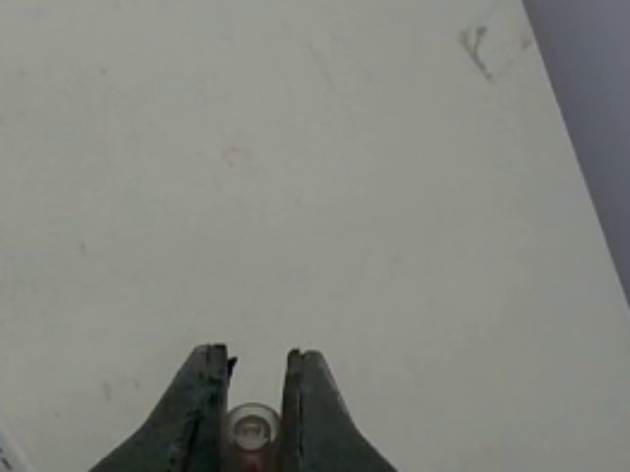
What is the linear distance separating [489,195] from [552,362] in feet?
0.40

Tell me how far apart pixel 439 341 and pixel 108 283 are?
0.22 m

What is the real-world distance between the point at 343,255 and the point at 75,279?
170 mm

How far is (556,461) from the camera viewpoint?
1.994ft

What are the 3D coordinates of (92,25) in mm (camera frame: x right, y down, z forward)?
(-110, -105, 462)

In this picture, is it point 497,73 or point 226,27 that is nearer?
point 226,27

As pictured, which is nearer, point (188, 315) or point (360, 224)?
point (188, 315)

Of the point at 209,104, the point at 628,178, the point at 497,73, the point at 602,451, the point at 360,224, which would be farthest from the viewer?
the point at 628,178

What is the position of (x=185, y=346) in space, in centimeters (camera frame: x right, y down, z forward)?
(-6.1, 5.2, 44.4)

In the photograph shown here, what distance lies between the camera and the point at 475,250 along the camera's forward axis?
617 mm

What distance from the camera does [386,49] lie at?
2.030 feet

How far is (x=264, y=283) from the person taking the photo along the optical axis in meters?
0.49

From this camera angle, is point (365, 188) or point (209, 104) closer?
point (209, 104)

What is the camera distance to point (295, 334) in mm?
492

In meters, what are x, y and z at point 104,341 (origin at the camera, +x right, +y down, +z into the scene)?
(-0.093, 0.047, 0.416)

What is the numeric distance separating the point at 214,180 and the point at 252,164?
3.0 centimetres

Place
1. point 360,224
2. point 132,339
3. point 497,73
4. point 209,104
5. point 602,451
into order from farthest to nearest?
point 497,73 → point 602,451 → point 360,224 → point 209,104 → point 132,339

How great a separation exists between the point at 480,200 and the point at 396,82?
100mm

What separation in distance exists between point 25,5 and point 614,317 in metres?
0.48

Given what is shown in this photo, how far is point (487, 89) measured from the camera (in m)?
0.69

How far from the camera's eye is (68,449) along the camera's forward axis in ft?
1.28

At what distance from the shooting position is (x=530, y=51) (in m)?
0.75

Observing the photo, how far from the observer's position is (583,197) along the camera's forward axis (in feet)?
2.40
